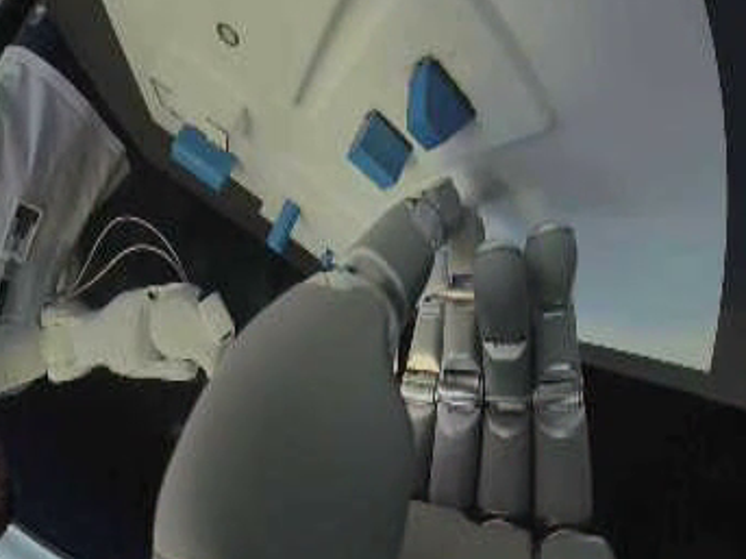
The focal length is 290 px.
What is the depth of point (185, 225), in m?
0.54
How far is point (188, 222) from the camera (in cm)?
53.8
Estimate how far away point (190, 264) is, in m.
0.55
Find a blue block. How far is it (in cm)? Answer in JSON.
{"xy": [436, 107], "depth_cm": 7.7}
